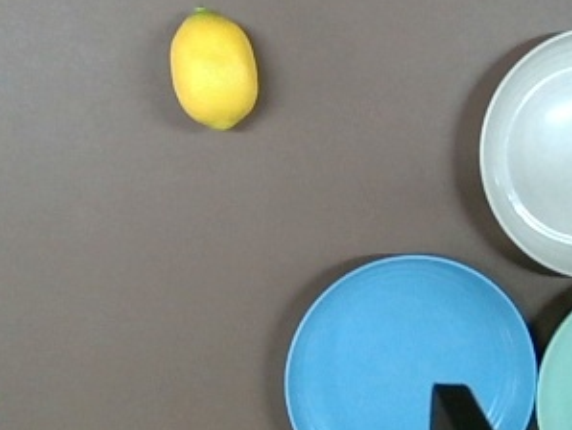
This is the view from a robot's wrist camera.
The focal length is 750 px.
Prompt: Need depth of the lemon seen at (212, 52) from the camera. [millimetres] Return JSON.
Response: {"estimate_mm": 525}

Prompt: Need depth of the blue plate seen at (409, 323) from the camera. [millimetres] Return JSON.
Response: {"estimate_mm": 589}

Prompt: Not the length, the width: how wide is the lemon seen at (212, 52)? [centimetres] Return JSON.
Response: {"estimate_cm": 6}

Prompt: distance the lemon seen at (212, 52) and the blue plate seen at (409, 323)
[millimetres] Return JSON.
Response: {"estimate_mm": 265}

